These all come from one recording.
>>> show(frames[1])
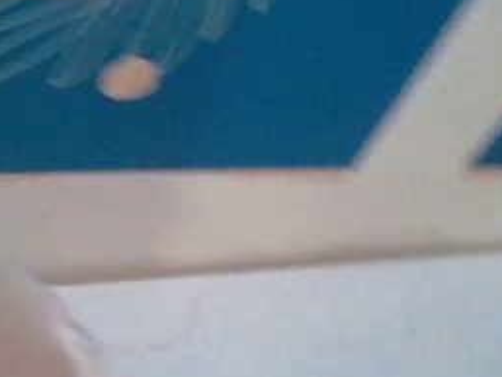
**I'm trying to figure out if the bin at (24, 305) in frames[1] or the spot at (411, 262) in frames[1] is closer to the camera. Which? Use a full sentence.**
Comparing how far the bin at (24, 305) in frames[1] and the spot at (411, 262) in frames[1] are from the camera, the nearer is the bin at (24, 305) in frames[1].

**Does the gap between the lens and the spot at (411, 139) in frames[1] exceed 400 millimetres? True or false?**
true

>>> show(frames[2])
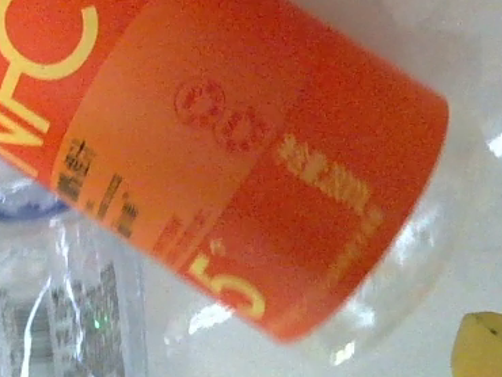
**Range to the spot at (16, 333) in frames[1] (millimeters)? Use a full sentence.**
The range from the camera to the spot at (16, 333) in frames[1] is 252 millimetres.

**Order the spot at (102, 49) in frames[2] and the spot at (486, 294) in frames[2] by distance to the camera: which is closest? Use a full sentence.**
Of the two, the spot at (102, 49) in frames[2] and the spot at (486, 294) in frames[2], the one nearest the camera is the spot at (102, 49) in frames[2].

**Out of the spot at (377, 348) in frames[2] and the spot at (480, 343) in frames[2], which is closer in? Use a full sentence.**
The spot at (377, 348) in frames[2] and the spot at (480, 343) in frames[2] differ in depth, and the closer of them is the spot at (480, 343) in frames[2].

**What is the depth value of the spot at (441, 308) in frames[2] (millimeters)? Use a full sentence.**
Along the camera's viewing axis, the spot at (441, 308) in frames[2] is 156 millimetres out.

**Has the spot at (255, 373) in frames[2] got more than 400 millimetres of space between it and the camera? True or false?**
false

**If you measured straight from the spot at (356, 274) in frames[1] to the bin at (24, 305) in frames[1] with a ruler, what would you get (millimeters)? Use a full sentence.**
The vector from the spot at (356, 274) in frames[1] to the bin at (24, 305) in frames[1] has a length of 541 millimetres.

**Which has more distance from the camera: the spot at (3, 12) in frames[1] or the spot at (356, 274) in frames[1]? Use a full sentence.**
Seen from the camera, of the spot at (356, 274) in frames[1] and the spot at (3, 12) in frames[1] the further one is the spot at (356, 274) in frames[1].

